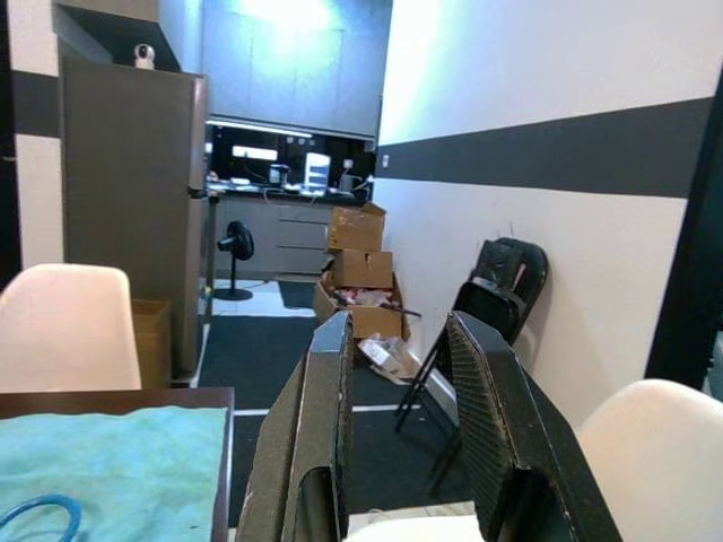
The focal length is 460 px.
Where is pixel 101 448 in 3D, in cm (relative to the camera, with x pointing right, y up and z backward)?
(-25.8, -18.1, -45.4)

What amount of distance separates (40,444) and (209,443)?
0.16 meters

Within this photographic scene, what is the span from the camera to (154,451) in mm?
467

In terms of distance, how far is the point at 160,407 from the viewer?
57.2 cm

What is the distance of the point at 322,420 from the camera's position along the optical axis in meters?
0.07

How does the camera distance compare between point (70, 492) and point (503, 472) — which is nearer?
point (503, 472)

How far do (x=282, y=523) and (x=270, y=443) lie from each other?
12 mm

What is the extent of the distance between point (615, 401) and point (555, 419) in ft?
2.34

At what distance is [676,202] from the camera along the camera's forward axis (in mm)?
1088

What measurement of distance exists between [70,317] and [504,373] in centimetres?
111.7

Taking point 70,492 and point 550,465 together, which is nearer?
point 550,465

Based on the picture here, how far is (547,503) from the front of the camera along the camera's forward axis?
68 mm

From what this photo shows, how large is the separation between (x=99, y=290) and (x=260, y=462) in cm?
108.8

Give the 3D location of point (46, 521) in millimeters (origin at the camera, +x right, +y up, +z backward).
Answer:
(-244, -198, -358)

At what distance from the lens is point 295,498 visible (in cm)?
6.6

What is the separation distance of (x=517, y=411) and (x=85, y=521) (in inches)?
16.42

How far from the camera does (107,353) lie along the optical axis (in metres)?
0.97

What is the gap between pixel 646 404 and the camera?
2.084ft

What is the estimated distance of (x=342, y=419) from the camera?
0.251ft

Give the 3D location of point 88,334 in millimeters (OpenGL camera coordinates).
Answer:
(-583, -148, -979)

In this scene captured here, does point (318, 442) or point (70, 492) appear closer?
point (318, 442)
